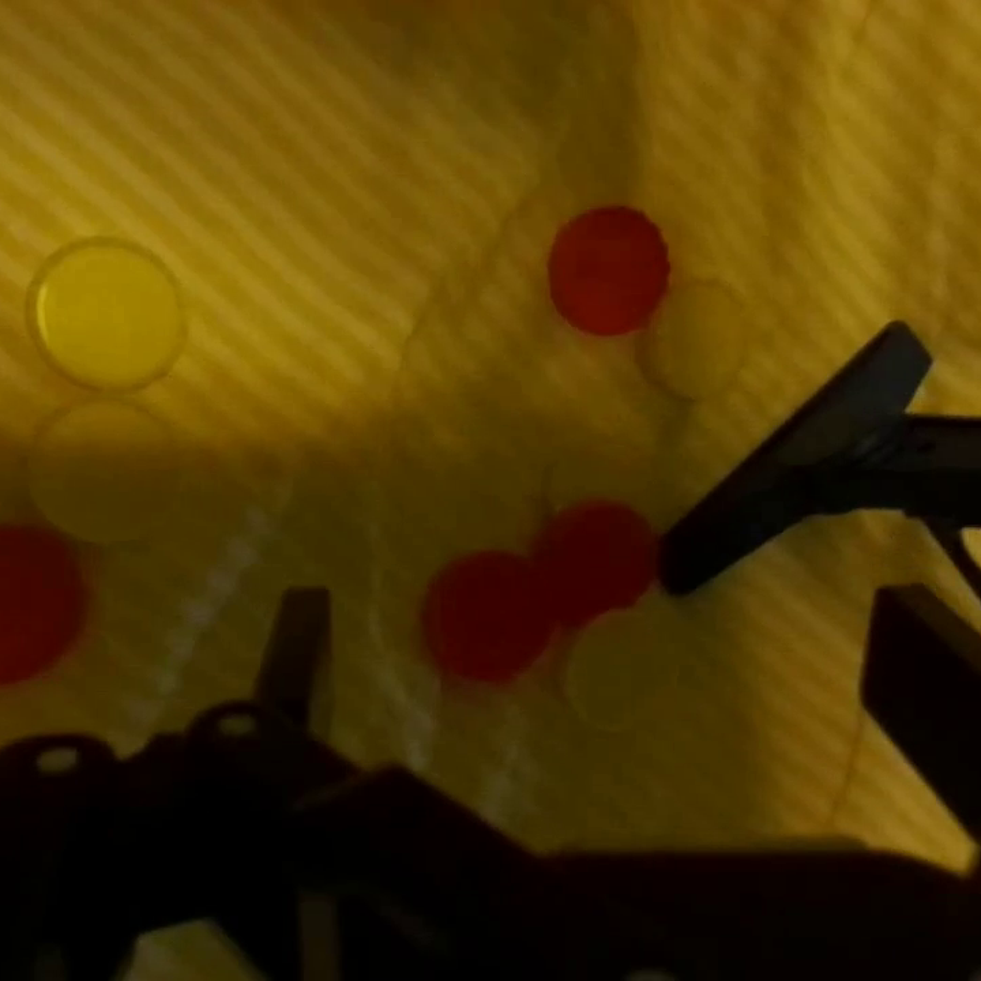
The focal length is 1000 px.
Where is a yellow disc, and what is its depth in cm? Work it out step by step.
Position in the image: (106, 308)
Endpoints: (89, 240), (122, 388)
Size in the image = √((122 - 89)² + (388 - 240)²) = 152 px
Actual size ≈ 3.1 cm
Distance = focal length · actual size / size in the image = 1000 · 3.1 / 152 = 20.4 cm
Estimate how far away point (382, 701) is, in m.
0.234
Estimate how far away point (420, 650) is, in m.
0.237
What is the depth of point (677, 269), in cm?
25.5
